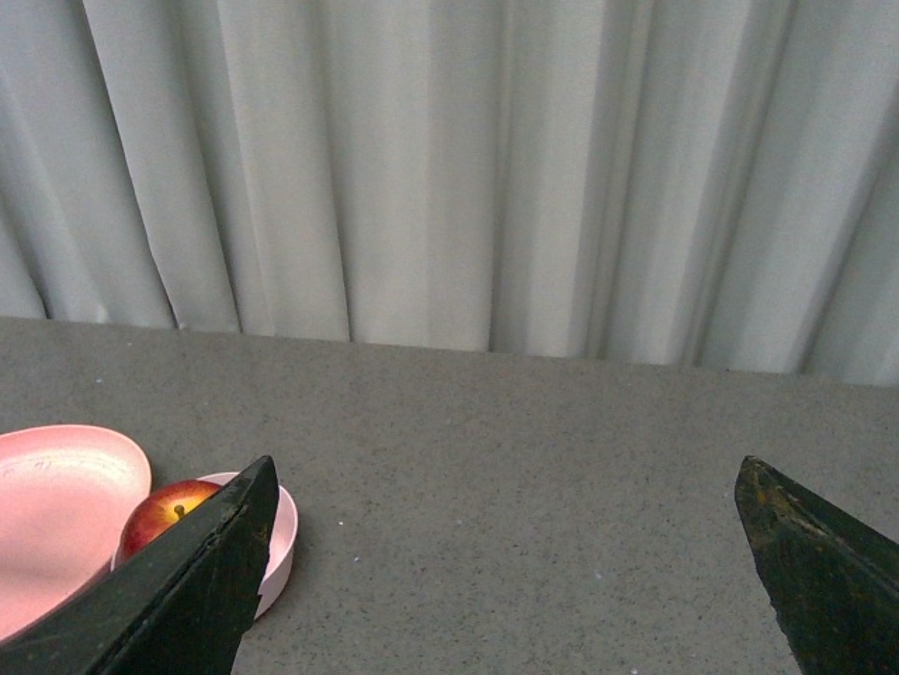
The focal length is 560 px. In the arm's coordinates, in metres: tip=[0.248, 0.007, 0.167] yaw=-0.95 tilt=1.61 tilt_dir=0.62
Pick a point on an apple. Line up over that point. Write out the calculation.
Apple: at (176, 499)
Going straight down, the gripper lands: below the image
Offset right in the image ~ -0.191 m
Offset up in the image ~ 0.197 m
Image right, in the arm's axes = (cos(yaw), sin(yaw)) = (cos(-0.95), sin(-0.95)) = (0.582, -0.813)
Image up, in the arm's axes = (-sin(yaw), cos(yaw)) = (0.813, 0.582)
Move = offset right * image right + offset up * image up = -0.191 * (0.582, -0.813) + 0.197 * (0.813, 0.582) = (0.049, 0.270) m
New position = tip + move = (0.248, 0.007) + (0.049, 0.270) = (0.297, 0.277) m
Length of the move = sqrt(0.049**2 + 0.270**2) = 0.274 m
Lined up before the move (within 0.02 m)? 0.274 >= 0.02, so no
